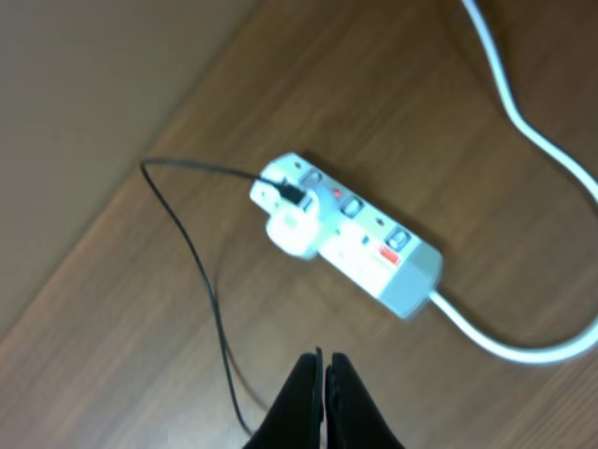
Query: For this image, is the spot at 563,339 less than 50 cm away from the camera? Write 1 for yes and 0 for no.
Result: 1
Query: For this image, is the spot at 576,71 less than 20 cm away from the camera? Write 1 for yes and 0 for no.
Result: 0
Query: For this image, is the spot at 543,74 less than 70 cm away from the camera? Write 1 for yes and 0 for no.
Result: 1
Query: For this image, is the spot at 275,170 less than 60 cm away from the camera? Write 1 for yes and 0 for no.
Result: 1
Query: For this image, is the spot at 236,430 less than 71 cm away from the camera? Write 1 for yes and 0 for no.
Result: 1
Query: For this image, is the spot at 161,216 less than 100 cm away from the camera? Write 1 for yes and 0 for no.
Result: 1
